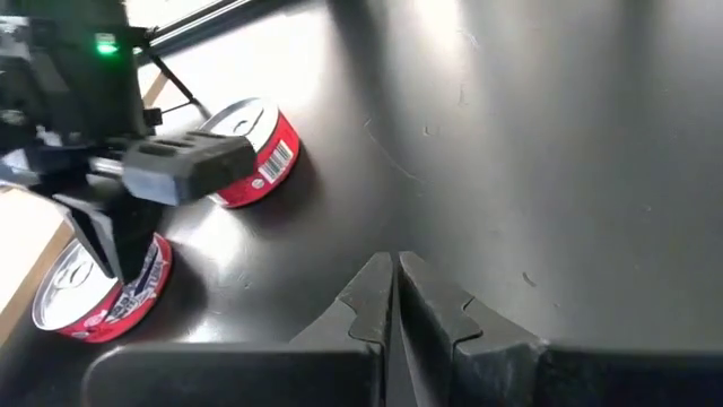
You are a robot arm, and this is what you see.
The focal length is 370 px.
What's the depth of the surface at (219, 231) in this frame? Around 26.1 centimeters.
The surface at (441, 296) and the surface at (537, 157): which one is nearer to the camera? The surface at (441, 296) is closer to the camera.
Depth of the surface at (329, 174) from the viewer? 25.0 centimeters from the camera.
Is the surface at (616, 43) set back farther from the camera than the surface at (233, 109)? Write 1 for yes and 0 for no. 0
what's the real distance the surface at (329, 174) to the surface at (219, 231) Roughly 8.9 centimeters in a straight line.
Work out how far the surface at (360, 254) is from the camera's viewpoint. The camera is 20.2 centimeters from the surface at (360, 254).
